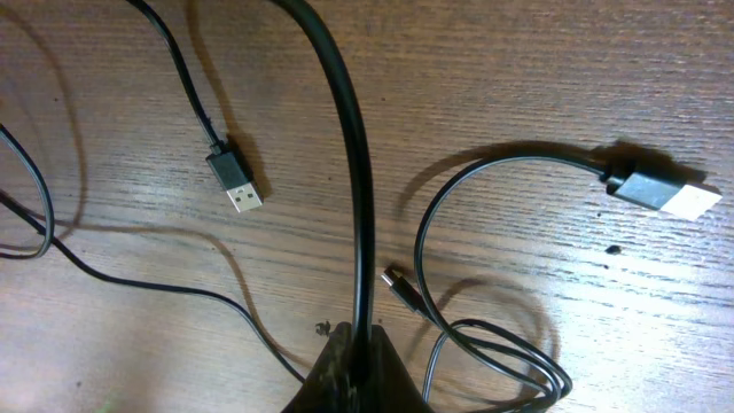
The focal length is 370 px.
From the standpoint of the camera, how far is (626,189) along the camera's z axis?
12.5 centimetres

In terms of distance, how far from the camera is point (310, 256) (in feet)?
0.61

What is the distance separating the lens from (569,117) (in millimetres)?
124

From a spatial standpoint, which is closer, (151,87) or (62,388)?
(151,87)

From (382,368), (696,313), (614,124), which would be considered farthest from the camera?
(696,313)

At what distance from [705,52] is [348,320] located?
0.18 m

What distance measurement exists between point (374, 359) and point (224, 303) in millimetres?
173

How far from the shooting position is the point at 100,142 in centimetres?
17.8

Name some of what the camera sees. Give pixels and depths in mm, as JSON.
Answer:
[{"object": "small plug", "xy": [399, 285], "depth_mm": 175}, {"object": "bigger silver-tipped plug", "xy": [658, 192], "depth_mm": 123}, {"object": "USB plug", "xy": [235, 182], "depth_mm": 163}]

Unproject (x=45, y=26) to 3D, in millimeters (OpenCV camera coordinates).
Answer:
(-131, -74, 152)

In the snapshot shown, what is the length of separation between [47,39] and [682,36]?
23.1 centimetres

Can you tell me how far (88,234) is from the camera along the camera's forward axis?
8.53 inches

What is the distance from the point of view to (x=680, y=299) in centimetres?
15.0

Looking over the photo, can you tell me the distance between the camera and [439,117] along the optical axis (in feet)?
0.44

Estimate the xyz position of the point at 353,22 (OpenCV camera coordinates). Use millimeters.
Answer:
(-3, -61, 124)

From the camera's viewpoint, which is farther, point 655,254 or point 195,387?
point 195,387

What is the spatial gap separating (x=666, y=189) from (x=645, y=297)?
0.06 m

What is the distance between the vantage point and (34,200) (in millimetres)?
211
